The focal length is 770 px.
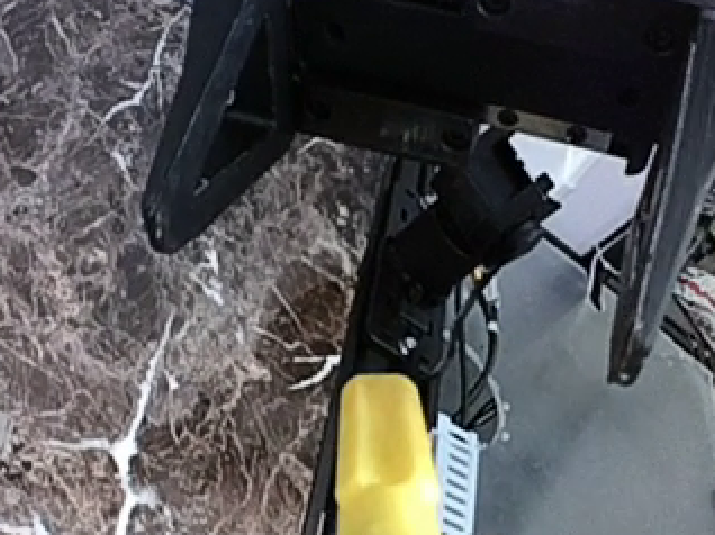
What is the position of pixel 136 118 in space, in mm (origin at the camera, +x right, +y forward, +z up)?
(-160, 534, 105)

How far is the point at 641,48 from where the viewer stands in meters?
0.166

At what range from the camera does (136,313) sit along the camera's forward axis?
17.38 inches

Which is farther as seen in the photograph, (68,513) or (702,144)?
(68,513)

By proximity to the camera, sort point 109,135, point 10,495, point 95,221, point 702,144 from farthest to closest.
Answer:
1. point 109,135
2. point 95,221
3. point 10,495
4. point 702,144

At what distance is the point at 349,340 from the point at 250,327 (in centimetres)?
8.4

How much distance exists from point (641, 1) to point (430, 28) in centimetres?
5.7

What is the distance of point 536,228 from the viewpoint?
540mm

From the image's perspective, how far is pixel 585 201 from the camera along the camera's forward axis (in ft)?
2.722

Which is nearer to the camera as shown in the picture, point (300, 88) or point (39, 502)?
point (300, 88)

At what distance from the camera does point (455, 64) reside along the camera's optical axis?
19.7 centimetres

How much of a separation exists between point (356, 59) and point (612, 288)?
730 mm

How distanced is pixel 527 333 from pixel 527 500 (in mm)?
182

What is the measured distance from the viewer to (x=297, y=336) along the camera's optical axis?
51.8 centimetres

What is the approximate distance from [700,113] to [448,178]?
0.405 meters

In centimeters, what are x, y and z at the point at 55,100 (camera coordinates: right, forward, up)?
(-20.6, 48.8, 10.9)

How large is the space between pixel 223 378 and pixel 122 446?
3.43 inches

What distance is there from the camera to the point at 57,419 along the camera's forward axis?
370 millimetres

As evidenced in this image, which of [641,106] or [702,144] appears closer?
[702,144]

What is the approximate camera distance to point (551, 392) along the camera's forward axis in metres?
0.669

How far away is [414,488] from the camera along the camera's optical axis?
0.379 feet

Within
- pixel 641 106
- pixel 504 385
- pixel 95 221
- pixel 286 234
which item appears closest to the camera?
pixel 641 106

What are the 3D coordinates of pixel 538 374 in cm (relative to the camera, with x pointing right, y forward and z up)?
(16.0, 67.4, -9.7)
